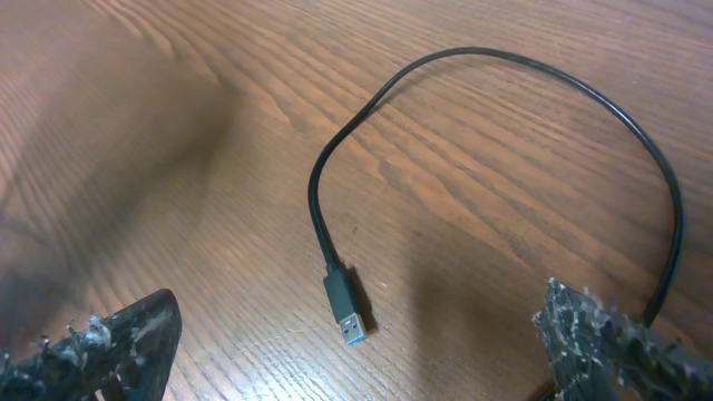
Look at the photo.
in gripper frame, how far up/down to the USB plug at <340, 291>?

5.6 centimeters down

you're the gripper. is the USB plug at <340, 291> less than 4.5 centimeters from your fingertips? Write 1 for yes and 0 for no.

0

